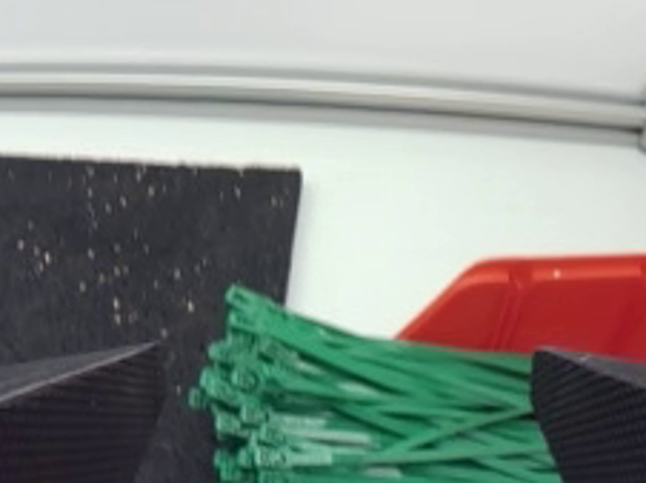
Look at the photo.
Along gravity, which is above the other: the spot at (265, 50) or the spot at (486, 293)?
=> spot at (486, 293)
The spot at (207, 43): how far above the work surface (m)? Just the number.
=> 0.050
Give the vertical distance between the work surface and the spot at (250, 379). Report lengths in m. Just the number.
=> 0.095
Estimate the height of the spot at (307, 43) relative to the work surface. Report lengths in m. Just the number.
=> 0.054
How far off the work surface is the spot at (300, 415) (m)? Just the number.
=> 0.086
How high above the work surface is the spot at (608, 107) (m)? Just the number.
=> 0.035
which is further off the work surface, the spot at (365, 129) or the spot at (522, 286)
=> spot at (522, 286)
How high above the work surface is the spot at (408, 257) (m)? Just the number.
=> 0.000
